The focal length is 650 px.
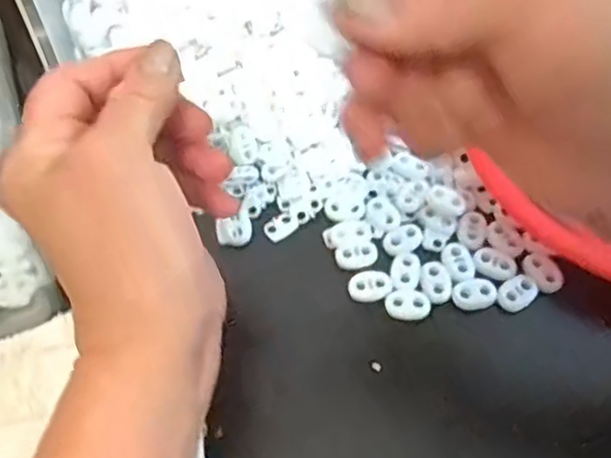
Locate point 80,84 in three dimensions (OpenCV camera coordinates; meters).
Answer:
(-0.088, -0.057, 0.254)

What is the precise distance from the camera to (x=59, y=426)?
21.4 cm

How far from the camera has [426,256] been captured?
35.2 cm

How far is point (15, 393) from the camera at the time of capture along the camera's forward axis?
299 mm

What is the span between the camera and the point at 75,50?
0.396 meters

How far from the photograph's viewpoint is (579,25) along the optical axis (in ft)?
0.610

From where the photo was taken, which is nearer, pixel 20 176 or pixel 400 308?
pixel 20 176

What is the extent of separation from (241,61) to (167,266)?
0.218m

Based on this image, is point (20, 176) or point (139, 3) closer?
point (20, 176)

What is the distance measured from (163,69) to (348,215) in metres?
0.150

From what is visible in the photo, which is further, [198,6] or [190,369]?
[198,6]

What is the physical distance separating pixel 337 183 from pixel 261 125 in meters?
0.060

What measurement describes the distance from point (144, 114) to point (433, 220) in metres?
0.184

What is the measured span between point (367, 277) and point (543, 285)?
90mm

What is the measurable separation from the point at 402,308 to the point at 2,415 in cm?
19.6

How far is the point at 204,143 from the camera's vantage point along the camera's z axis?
27.4cm

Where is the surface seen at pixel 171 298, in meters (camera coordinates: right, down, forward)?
(-0.044, 0.023, 0.215)

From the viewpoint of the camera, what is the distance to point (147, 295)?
0.211 m

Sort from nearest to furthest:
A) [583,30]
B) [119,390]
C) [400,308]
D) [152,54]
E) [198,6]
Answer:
[583,30] → [119,390] → [152,54] → [400,308] → [198,6]

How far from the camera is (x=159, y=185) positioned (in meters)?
0.225

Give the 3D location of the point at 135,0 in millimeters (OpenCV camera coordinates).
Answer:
(-105, -141, 400)

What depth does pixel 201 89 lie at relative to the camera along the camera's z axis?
395 millimetres

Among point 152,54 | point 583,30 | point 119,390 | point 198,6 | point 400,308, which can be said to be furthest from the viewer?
point 198,6
